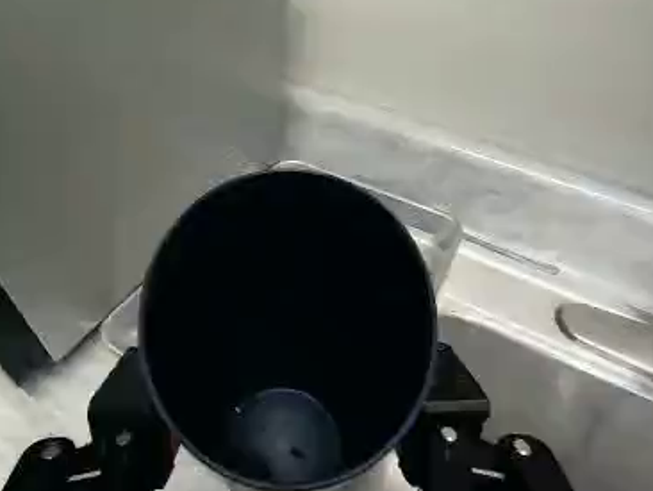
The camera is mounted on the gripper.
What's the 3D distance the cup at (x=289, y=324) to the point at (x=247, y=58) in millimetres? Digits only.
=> 298
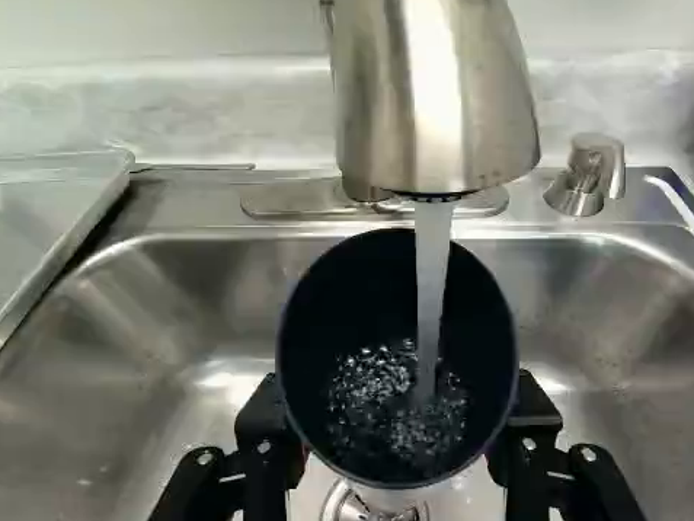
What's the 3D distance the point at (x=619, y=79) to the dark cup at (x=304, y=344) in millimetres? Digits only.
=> 383
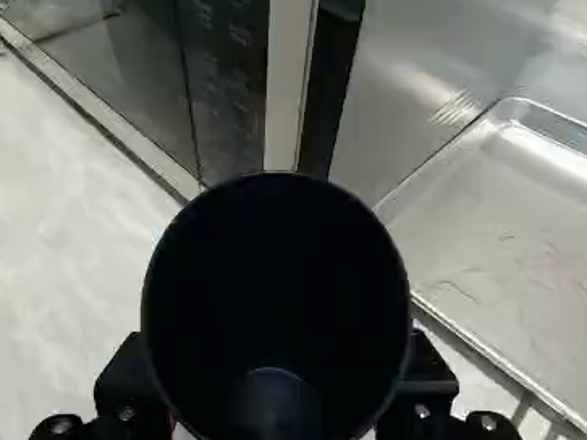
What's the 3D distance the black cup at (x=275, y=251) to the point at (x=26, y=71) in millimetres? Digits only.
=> 518
